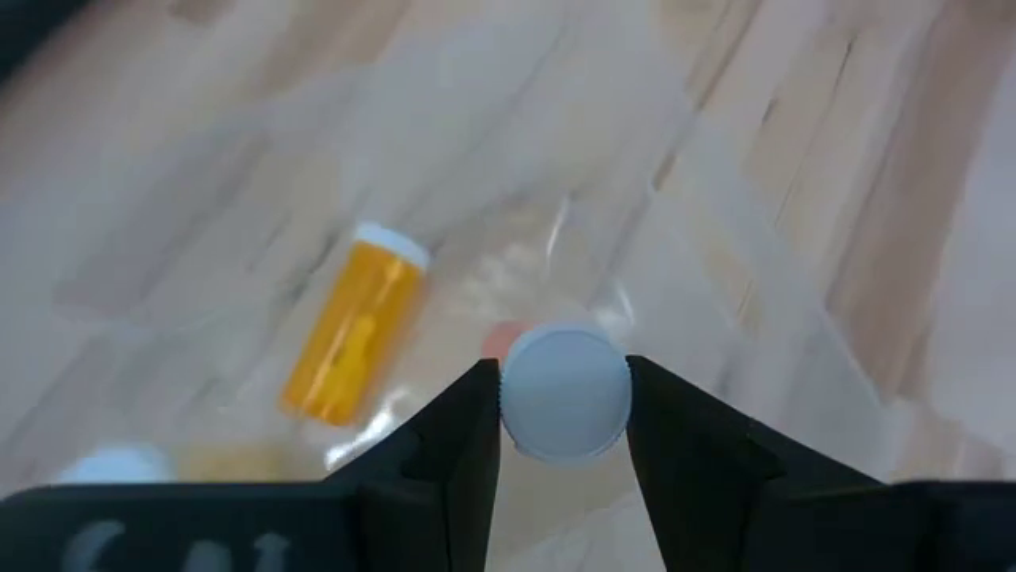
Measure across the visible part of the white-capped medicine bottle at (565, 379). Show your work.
Actual size ~ 2.6 cm
Opposite edges: (565, 324), (565, 463)
Size in pixels = 463 - 324 = 139 px
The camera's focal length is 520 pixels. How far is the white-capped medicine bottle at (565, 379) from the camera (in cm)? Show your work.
Distance from the camera = focal length * actual size / size in pixels = 520 * 2.6 / 139 = 9.7 cm
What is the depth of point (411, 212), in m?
0.199
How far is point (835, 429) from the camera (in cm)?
18.6
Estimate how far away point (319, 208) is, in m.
0.197
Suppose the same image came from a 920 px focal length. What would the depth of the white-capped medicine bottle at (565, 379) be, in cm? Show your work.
Distance from the camera = focal length * actual size / size in pixels = 920 * 2.6 / 139 = 17.2 cm
